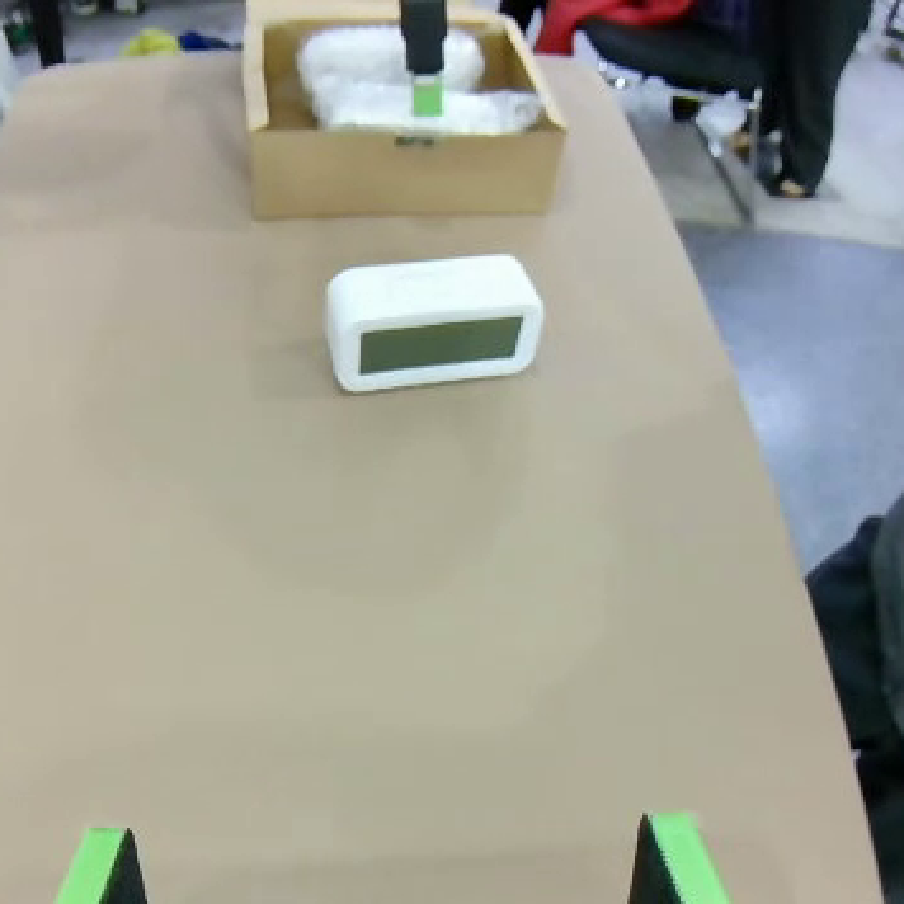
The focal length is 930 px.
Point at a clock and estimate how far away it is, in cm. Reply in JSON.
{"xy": [438, 321], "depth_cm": 56.6}
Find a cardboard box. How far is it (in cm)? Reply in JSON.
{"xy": [308, 171], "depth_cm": 65.9}
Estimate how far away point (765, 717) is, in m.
0.52
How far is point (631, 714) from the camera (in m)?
0.51
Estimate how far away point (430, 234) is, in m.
0.70
